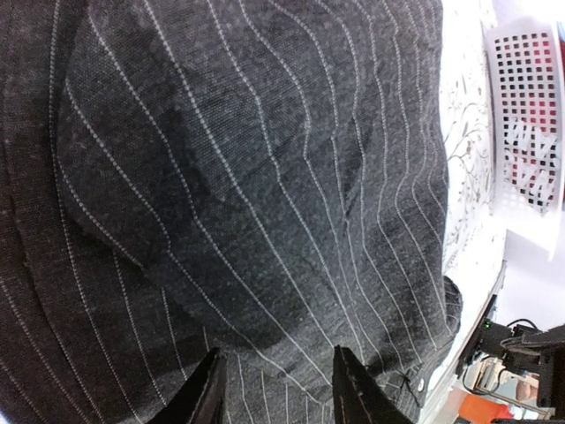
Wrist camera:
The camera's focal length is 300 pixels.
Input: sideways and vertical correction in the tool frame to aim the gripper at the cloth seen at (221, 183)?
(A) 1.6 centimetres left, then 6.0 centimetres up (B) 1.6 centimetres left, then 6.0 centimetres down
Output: (A)
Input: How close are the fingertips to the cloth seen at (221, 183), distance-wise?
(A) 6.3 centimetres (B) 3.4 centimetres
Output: (A)
